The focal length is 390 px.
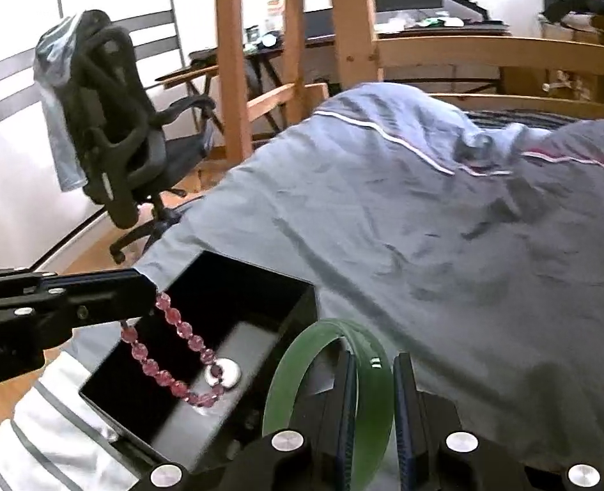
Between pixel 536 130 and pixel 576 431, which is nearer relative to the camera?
pixel 576 431

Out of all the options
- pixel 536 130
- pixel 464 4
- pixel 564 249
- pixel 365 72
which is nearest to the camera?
pixel 564 249

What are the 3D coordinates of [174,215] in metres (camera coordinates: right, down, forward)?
(-0.578, -0.140, 1.721)

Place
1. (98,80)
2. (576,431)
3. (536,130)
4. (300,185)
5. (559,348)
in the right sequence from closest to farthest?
(576,431), (559,348), (300,185), (536,130), (98,80)

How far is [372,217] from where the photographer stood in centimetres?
46.0

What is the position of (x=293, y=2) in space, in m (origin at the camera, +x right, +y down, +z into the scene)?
(-0.047, -0.578, 0.817)

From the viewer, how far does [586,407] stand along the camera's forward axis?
19.7cm

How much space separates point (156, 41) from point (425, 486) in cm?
283.7

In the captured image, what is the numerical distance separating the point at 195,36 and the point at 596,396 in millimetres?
2851

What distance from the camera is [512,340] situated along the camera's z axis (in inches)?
10.33

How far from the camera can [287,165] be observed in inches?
20.57

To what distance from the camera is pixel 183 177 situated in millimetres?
1533

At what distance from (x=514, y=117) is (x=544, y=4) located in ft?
4.307

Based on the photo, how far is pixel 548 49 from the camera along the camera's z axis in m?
0.666

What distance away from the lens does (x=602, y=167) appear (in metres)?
0.433

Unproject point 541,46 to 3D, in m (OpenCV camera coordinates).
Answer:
(0.497, -0.452, 0.670)

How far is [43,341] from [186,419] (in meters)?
0.213

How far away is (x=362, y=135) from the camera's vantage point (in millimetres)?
563

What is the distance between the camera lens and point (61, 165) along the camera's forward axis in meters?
1.224

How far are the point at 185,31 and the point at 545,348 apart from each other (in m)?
2.865

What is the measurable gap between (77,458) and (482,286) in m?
0.384

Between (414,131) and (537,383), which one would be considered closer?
(537,383)

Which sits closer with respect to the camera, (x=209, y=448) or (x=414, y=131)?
(x=209, y=448)
